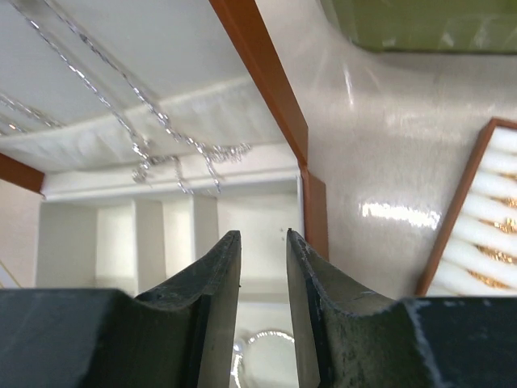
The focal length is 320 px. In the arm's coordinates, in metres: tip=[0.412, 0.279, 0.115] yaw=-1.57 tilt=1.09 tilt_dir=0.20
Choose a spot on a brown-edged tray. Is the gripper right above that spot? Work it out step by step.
Brown-edged tray: at (485, 135)
Going straight down, the gripper lands at: (310, 243)
Offset right in the picture ≈ 0.115 m
Offset up in the picture ≈ 0.061 m
Picture right, in the arm's axes = (cos(yaw), sin(yaw)) = (cos(-1.57), sin(-1.57)) = (0.001, -1.000)
Picture up, in the arm's axes = (-sin(yaw), cos(yaw)) = (1.000, 0.001)
Move = offset right × picture right + offset up × picture up = 0.115 × (0.001, -1.000) + 0.061 × (1.000, 0.001) = (0.061, -0.115) m
Goal = tip + move = (0.412, 0.279) + (0.061, -0.115) = (0.473, 0.164) m
Length of the move = √(0.061² + (-0.115)²) = 0.130 m
Lined up (within 0.02 m)? 0.130 ≥ 0.02, so no
